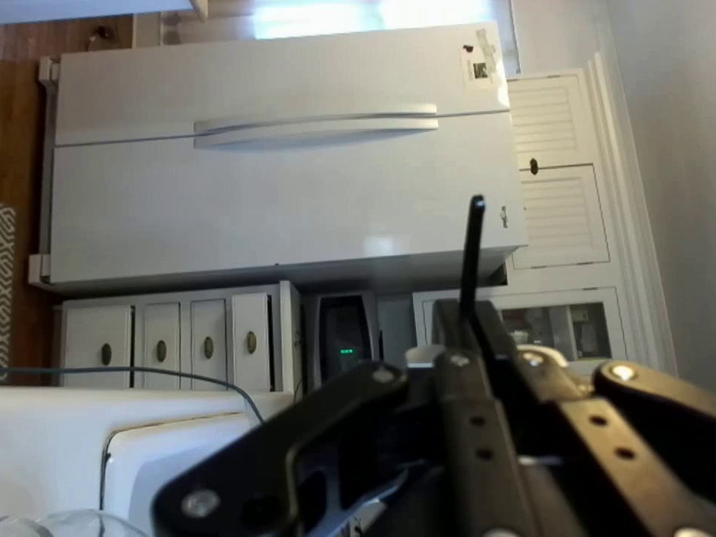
distance camera to the spot at pixel [200, 194] (meters): 2.0
distance from camera to the spot at pixel [117, 210] (meters): 2.0
the spot at pixel [624, 172] distance from lens (meters): 2.4
distance camera to the spot at pixel [672, 34] (meters): 2.2
camera range to the spot at pixel [230, 305] (meters): 2.0
the spot at pixel [98, 360] depth (from camera) (meters): 2.0
the spot at pixel [324, 209] depth value (meters): 2.0
